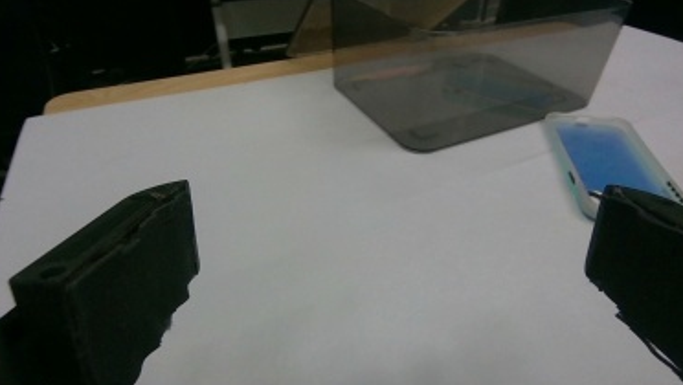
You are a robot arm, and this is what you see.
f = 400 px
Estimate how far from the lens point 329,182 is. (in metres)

~0.298 metres

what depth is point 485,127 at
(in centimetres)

~33.9 centimetres

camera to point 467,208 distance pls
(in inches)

~10.8 inches

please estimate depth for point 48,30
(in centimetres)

~148.9 centimetres

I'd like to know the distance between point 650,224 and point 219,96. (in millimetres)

~397 millimetres

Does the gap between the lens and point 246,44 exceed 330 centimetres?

no

